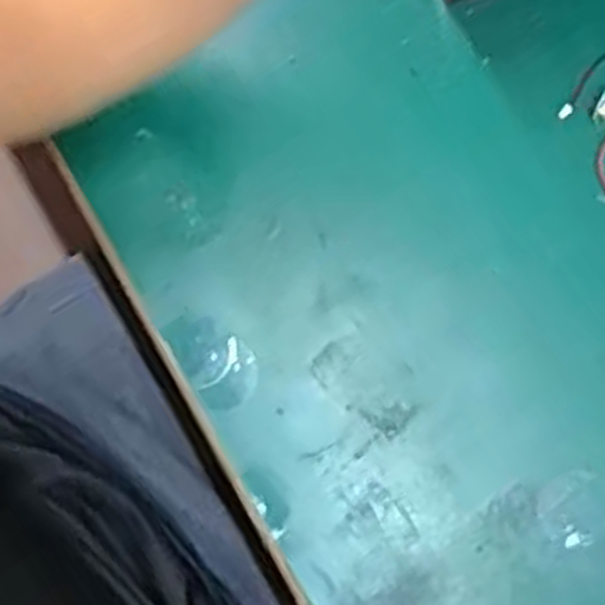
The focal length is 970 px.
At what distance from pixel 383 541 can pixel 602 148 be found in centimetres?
18.6

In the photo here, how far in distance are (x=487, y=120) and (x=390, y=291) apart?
0.275 ft

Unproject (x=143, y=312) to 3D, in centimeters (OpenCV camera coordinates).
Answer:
(-6.4, 0.4, 39.3)

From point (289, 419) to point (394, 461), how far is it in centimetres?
4.5

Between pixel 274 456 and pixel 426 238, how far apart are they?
0.109 metres

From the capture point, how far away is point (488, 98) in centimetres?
40.6

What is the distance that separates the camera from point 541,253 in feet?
1.311

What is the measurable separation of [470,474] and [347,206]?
0.121 metres

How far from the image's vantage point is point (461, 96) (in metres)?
0.407

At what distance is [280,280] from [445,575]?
0.135 m

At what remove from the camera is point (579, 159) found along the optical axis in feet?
1.319

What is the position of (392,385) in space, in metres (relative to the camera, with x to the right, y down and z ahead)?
(0.037, 0.034, 0.395)

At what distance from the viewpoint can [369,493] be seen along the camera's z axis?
0.388m

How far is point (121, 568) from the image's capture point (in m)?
0.470

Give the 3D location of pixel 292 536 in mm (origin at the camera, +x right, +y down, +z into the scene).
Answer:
(-4, 92, 386)

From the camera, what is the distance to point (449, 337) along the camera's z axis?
1.301ft

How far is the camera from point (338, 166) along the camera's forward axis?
15.98 inches

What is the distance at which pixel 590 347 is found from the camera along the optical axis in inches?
15.59
